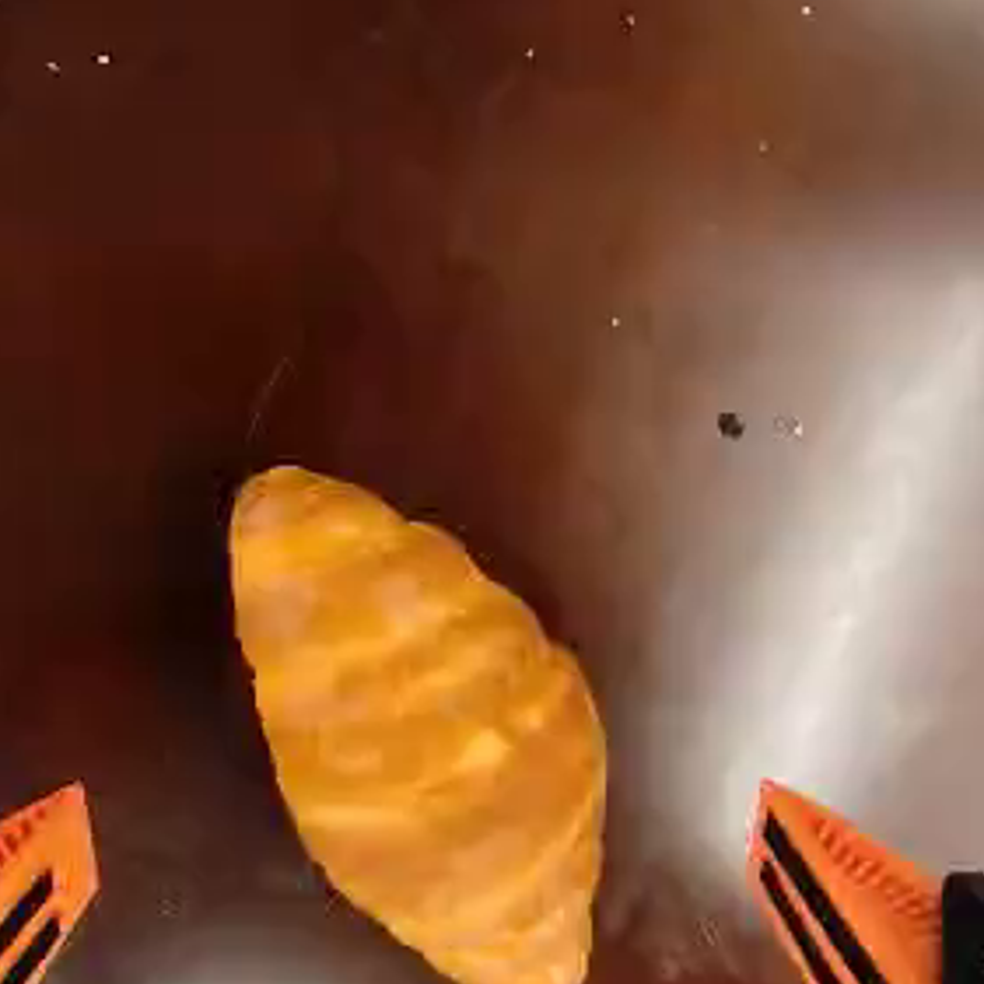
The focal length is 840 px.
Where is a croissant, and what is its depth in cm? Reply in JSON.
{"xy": [432, 730], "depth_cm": 15.5}
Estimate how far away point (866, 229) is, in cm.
18.1
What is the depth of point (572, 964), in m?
0.193
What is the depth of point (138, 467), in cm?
17.3
